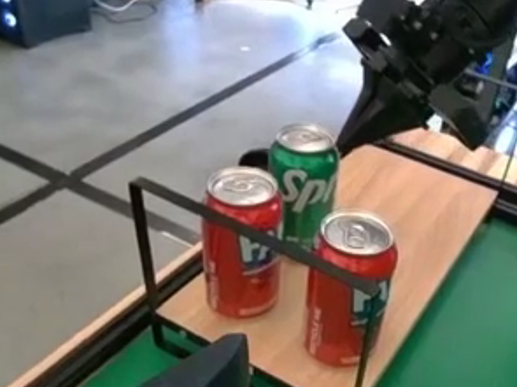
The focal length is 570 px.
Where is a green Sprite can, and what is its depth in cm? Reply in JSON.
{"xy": [300, 153], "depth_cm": 50.4}
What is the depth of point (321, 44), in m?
3.774
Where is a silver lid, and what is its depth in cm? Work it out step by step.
Pixel: (356, 230)
Endpoints: (321, 232), (389, 232)
Span in the image = 389 − 321 = 68 px
Real span ≈ 5.2 cm
Depth = focal length × real span / span in the image = 570 × 5.2 / 68 = 43.6 cm
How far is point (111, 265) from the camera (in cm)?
183.3
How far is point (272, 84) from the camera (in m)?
3.140
